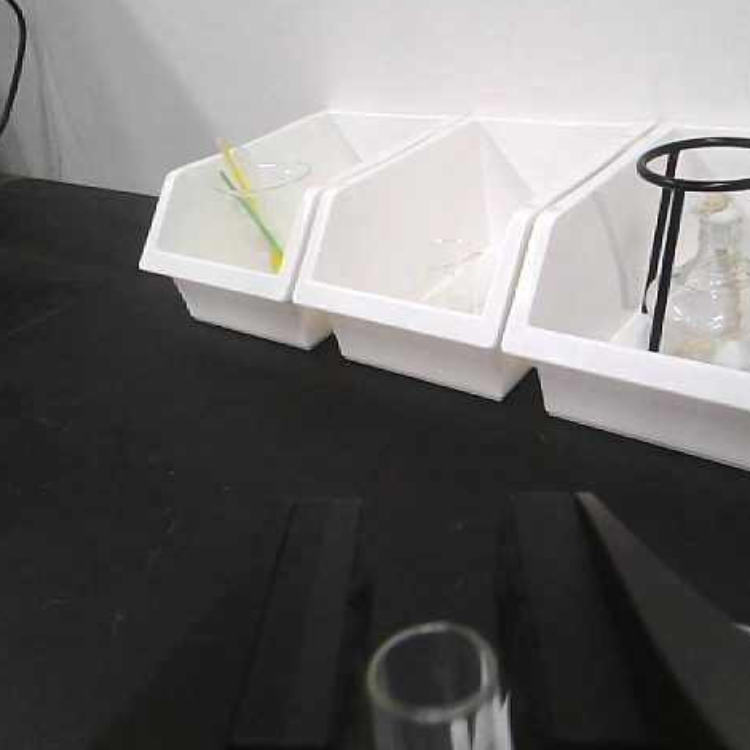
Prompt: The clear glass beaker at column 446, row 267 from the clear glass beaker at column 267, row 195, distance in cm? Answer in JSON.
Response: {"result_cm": 16.0}

